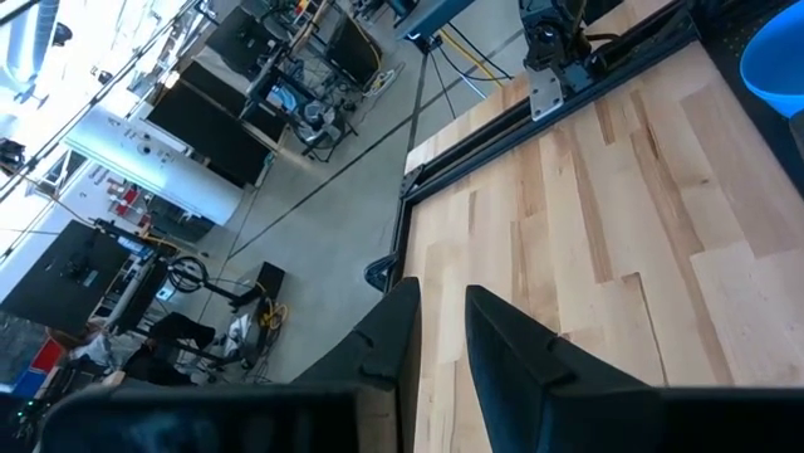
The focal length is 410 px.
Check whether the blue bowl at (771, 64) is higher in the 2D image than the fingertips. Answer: yes
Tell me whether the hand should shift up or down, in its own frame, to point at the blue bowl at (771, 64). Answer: up
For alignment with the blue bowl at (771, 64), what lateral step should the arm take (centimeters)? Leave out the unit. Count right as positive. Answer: +32
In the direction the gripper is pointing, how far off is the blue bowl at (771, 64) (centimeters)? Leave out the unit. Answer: 30
